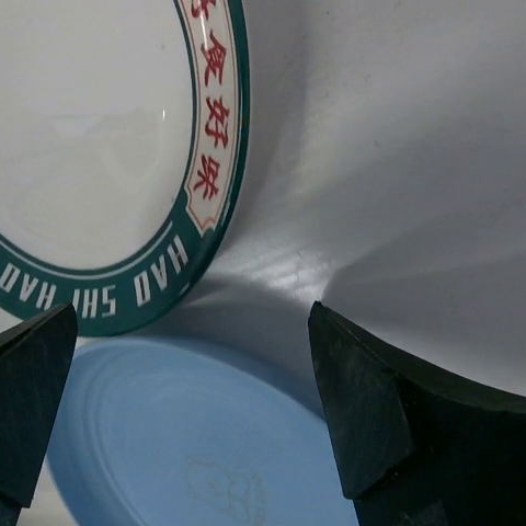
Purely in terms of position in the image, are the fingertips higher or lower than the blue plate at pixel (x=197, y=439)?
Higher
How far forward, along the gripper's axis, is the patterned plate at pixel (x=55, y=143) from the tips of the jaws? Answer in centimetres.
Around 7.1 cm
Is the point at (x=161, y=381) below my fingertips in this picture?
Yes
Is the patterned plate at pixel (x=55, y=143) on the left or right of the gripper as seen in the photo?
Left
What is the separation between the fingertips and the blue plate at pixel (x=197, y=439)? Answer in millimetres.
Around 89 mm
